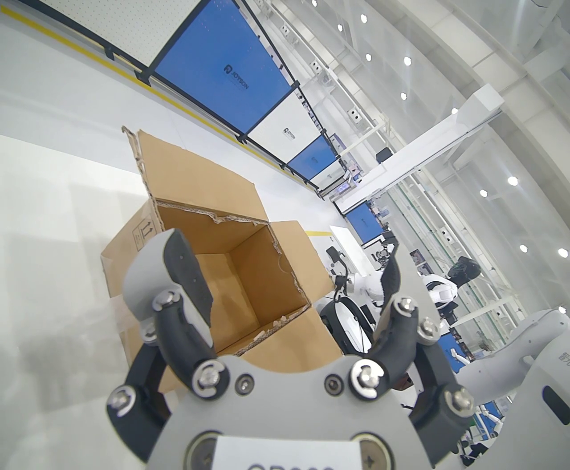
the spot at column 208, row 81 camera depth: 2.2 m
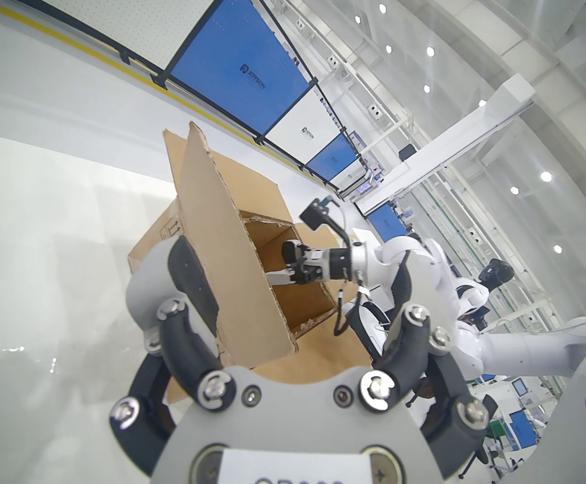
the spot at column 501, row 100 camera depth: 4.8 m
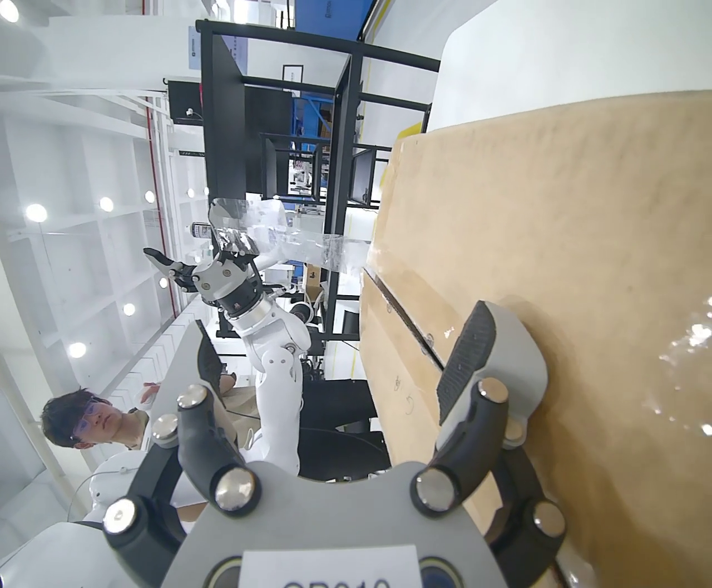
the spot at column 447, row 112 camera depth: 0.5 m
